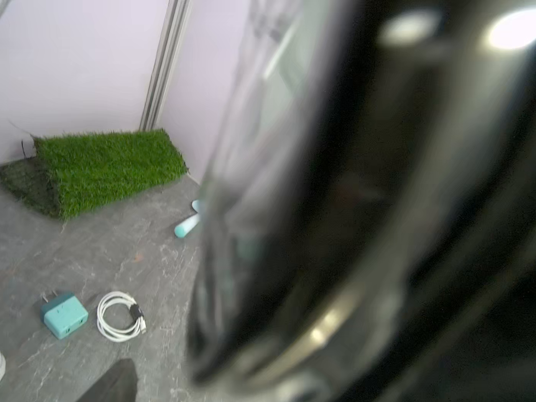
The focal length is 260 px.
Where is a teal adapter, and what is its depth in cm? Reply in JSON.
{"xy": [65, 315], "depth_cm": 34.7}
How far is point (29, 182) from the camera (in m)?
0.469
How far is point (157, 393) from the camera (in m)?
0.358
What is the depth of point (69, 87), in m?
0.536
